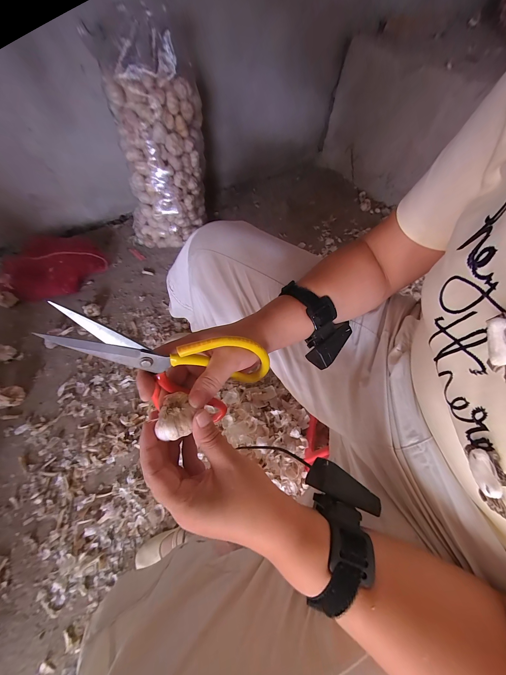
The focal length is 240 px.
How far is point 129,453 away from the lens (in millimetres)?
690

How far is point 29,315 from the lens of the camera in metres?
0.94

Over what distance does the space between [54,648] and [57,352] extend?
0.75 m

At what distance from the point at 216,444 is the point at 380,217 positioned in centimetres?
134.8

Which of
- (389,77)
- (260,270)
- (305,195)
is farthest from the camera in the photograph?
(305,195)

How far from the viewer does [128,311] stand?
0.94m

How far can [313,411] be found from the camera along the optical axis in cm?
36.3

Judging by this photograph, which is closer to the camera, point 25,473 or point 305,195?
point 25,473

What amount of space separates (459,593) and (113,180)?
1460mm

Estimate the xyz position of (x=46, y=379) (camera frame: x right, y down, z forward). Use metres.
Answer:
(-0.681, 0.141, 0.805)

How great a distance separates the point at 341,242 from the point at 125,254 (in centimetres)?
98.5

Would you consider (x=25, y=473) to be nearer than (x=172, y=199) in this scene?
Yes

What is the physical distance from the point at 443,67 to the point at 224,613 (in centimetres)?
152.1

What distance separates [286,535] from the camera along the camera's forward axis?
17.7 centimetres

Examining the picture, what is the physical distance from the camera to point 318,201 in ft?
4.01

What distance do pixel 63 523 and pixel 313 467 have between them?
74.8cm

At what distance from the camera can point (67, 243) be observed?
1134 millimetres

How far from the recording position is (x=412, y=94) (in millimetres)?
890

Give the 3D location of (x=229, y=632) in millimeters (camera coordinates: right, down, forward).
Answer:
(-20, 262, 205)

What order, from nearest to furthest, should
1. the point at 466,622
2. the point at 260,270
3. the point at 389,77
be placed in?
the point at 466,622
the point at 260,270
the point at 389,77

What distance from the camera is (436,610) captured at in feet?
0.54

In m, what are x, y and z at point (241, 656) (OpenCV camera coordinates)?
(-0.008, 0.262, 0.187)

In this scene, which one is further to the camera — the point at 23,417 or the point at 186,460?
the point at 23,417
